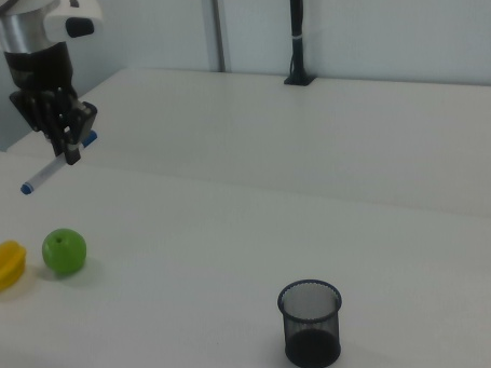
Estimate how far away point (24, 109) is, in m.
0.872
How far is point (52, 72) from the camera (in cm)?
78.8
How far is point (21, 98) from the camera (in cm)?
87.0
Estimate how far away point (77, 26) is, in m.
0.761
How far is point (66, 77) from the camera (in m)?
0.806
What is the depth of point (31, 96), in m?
0.838
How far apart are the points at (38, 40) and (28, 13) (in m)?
0.033
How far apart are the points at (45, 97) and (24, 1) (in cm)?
14.1
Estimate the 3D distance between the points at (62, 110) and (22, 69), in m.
0.074
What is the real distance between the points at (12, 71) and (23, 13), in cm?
8.9
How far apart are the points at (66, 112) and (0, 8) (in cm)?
18.5
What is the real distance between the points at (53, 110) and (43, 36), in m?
0.107
